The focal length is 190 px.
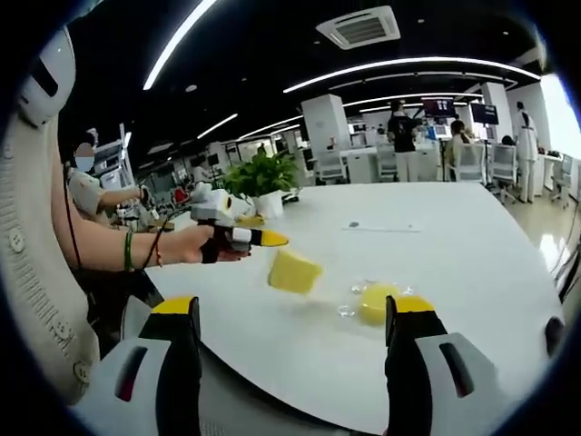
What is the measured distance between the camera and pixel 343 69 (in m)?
3.11

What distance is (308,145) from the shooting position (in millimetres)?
5850

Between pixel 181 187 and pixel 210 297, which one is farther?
pixel 181 187

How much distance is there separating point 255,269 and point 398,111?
9.765ft

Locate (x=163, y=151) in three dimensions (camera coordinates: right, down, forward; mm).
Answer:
(-4173, -2061, 4972)

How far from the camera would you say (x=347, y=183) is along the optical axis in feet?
11.44

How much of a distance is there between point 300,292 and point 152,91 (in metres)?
3.83

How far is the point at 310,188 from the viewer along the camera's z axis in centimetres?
140.4

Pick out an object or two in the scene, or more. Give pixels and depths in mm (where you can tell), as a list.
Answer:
- white table (454, 263)
- round yellow block (372, 302): 303 mm
- yellow square silicone block (293, 271): 334 mm
- potted plant (263, 177): 857 mm

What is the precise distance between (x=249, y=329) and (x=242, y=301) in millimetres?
101

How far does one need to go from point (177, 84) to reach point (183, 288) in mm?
3565

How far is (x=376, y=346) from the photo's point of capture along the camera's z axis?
0.25 metres

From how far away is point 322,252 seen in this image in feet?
1.92

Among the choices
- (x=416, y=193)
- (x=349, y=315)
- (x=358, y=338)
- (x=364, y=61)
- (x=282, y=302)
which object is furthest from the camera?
(x=364, y=61)

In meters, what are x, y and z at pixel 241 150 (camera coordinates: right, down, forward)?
(-1.540, -1.971, 5.513)

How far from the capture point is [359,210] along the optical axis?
2.672ft

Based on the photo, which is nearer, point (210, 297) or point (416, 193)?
point (210, 297)

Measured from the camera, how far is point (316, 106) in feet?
17.77
